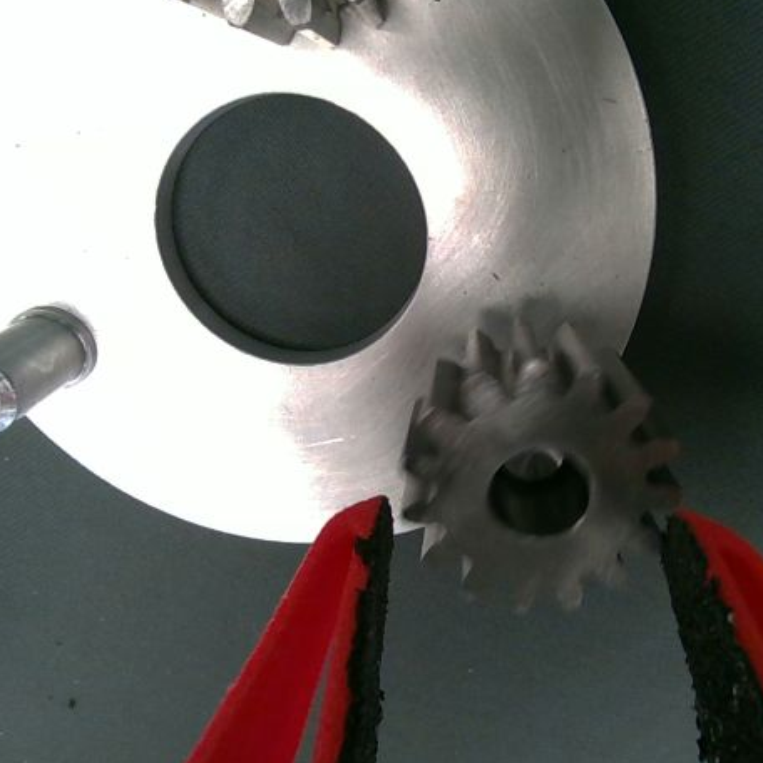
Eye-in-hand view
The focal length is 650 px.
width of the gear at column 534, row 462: 40 millimetres
